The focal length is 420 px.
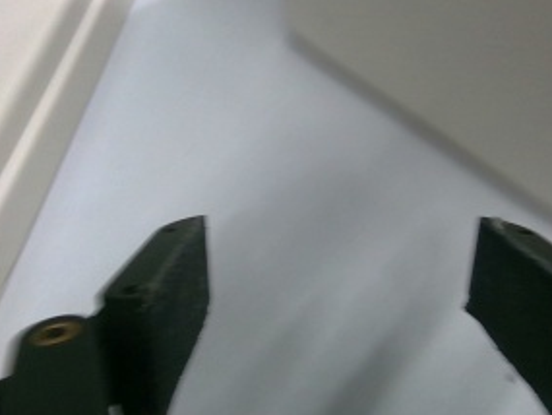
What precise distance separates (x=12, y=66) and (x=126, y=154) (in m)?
0.05

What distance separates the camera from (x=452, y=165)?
15.4 centimetres

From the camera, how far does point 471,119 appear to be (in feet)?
0.47

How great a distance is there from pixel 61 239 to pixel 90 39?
8.2cm

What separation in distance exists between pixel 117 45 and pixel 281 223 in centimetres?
11.5

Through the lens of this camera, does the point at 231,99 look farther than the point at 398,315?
Yes

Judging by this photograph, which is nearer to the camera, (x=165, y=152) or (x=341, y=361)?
(x=341, y=361)

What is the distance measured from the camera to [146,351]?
0.07 metres

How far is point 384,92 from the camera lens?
0.17 metres

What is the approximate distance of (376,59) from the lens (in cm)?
16.1

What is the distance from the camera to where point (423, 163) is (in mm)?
155

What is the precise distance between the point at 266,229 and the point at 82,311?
2.56 inches

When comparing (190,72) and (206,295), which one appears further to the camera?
(190,72)

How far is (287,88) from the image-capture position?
0.17m

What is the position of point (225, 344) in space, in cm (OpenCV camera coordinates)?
(-1.5, 4.3, 13.1)

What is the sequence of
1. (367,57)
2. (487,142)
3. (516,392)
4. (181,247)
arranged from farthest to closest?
(367,57) > (487,142) > (516,392) > (181,247)

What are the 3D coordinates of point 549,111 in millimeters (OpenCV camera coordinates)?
(82, -29, 121)

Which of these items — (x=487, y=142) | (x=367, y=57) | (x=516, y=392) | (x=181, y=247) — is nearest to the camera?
(x=181, y=247)

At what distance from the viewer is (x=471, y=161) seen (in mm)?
154

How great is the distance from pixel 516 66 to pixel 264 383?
12.0 cm

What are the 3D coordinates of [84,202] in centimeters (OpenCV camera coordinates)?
(-6.9, -0.2, 15.7)

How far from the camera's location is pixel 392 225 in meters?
0.14
